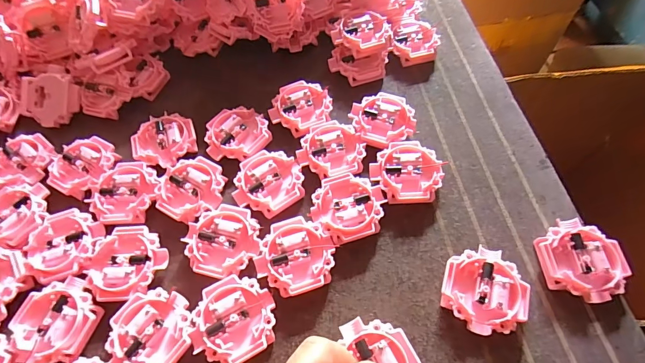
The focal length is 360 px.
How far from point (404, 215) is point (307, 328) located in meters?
0.108

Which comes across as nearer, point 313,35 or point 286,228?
point 286,228

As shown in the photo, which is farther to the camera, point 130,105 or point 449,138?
point 130,105

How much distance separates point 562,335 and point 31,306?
351 millimetres

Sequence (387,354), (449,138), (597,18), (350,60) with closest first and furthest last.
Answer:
(387,354) < (449,138) < (350,60) < (597,18)

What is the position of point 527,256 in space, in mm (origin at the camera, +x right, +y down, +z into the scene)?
(146, 53, 257)

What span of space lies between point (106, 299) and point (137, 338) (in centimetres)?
4.0

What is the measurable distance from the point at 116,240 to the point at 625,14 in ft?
5.058

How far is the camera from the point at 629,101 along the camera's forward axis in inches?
25.86

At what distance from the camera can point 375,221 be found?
263 mm

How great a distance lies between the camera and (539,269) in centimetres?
25.2

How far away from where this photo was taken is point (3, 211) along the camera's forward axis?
0.281 metres

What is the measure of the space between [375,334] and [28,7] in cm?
42.5

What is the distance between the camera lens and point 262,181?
281 millimetres

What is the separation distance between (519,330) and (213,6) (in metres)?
0.379

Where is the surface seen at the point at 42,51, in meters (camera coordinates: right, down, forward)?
(-0.272, -0.127, 0.352)

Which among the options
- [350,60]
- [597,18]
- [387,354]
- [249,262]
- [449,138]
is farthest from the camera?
[597,18]

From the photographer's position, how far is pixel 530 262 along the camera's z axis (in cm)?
25.5

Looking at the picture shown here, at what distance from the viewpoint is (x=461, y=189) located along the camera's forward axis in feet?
0.937

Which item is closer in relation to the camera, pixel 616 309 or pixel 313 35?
pixel 616 309

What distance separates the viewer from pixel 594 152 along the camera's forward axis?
729 millimetres

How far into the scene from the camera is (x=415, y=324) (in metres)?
0.239

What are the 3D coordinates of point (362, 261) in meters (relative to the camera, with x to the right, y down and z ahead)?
(0.029, 0.058, 0.261)
